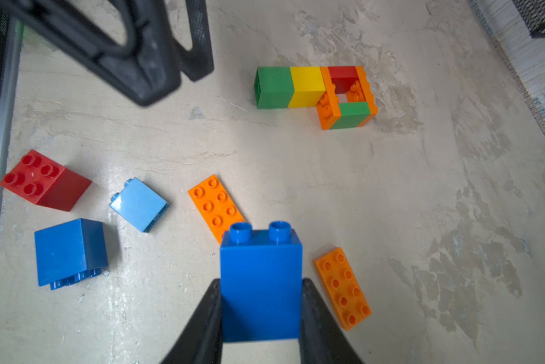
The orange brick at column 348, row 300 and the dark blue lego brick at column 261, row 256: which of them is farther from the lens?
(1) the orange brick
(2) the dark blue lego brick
(1) the orange brick
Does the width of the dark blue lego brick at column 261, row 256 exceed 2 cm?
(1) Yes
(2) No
(1) Yes
